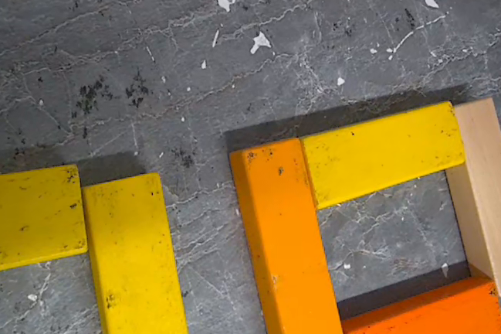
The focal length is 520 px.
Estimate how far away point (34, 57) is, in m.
0.201
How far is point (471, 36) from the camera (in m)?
0.289
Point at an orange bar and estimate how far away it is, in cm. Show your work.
Position in the image: (279, 213)
Endpoints: (253, 266), (323, 251)
Span in the image = √((323 − 253)² + (266 − 251)²) = 72 px
Real span ≈ 3.1 cm
Distance from the camera = focal length × real span / span in the image = 520 × 3.1 / 72 = 22.4 cm
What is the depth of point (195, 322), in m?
0.209
